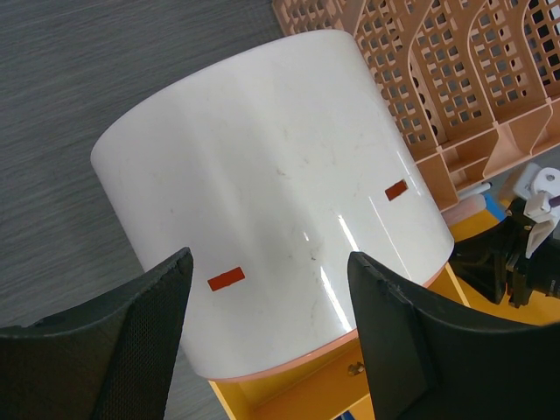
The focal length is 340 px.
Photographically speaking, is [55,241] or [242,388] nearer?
[242,388]

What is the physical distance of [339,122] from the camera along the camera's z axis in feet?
0.649

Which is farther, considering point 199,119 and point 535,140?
point 535,140

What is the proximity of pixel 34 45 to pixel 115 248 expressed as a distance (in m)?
0.253

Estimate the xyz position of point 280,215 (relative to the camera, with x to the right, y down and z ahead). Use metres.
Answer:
(0.000, 0.002, 0.185)

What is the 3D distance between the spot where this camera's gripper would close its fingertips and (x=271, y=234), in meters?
0.036

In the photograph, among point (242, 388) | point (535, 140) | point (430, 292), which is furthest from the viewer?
point (535, 140)

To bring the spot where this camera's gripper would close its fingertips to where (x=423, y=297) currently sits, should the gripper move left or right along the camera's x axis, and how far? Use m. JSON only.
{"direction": "right", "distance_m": 0.042}

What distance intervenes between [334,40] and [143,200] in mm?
149

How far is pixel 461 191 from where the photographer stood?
1.462 feet

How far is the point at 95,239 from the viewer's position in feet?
1.320

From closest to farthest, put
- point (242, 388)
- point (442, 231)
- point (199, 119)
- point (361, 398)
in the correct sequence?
point (199, 119), point (442, 231), point (361, 398), point (242, 388)

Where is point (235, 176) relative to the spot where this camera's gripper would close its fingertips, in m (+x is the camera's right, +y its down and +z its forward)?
(-0.021, -0.037, 0.034)

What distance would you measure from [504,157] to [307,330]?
16.50 inches

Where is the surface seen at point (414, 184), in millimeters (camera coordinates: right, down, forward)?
(86, -18, 222)

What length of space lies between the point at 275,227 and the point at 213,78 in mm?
86

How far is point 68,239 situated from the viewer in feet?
1.303

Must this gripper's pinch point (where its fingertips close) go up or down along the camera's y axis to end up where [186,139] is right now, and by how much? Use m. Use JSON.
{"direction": "up", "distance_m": 0.057}

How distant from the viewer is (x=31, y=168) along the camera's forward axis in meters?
0.391

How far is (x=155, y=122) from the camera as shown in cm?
18.3

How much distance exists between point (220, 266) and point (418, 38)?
0.427 metres

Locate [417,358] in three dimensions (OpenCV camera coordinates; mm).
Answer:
(32, 34, 80)

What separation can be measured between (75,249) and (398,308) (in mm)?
410

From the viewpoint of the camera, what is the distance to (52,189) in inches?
15.53

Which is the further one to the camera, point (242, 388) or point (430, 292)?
point (242, 388)

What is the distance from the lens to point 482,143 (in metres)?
0.422

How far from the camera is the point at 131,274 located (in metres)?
0.409
